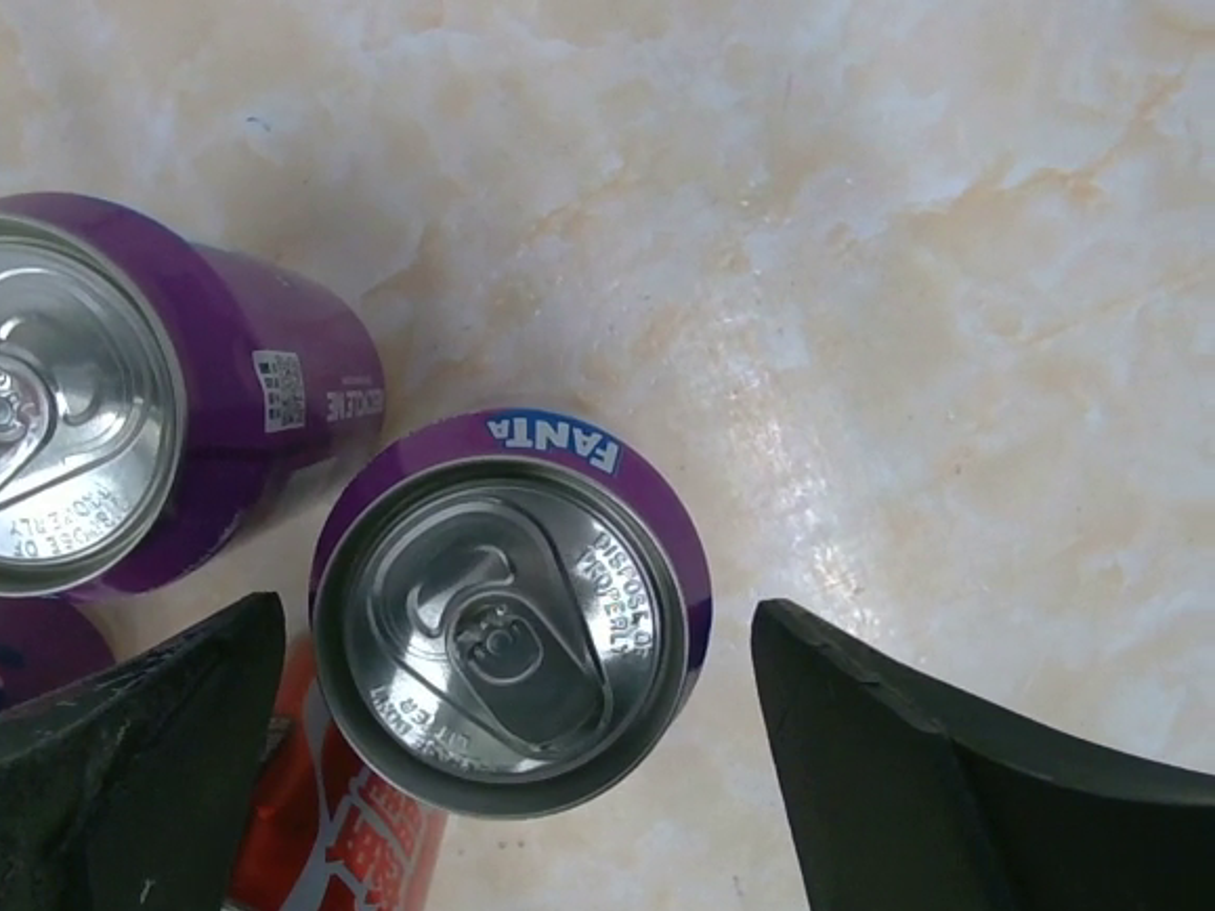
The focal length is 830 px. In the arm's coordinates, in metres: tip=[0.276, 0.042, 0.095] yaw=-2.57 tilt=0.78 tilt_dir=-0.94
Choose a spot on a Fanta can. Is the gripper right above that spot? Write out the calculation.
Fanta can: pixel (506, 613)
Spot straight below the gripper: (522, 622)
Error right in the picture ≈ 0.000 m
Error up in the picture ≈ 0.009 m
Picture right, in the arm's axes = (cos(yaw), sin(yaw)) = (cos(-2.57), sin(-2.57)) = (-0.841, -0.541)
Picture up, in the arm's axes = (-sin(yaw), cos(yaw)) = (0.541, -0.841)
Move = error right × picture right + error up × picture up = 0.000 × (-0.841, -0.541) + 0.009 × (0.541, -0.841) = (0.005, -0.008) m
Target = tip + move = (0.276, 0.042) + (0.005, -0.008) = (0.281, 0.034) m
Distance to move = √(0.005² + (-0.008)²) = 0.009 m
Lined up (within 0.02 m)? 0.009 < 0.02, so yes
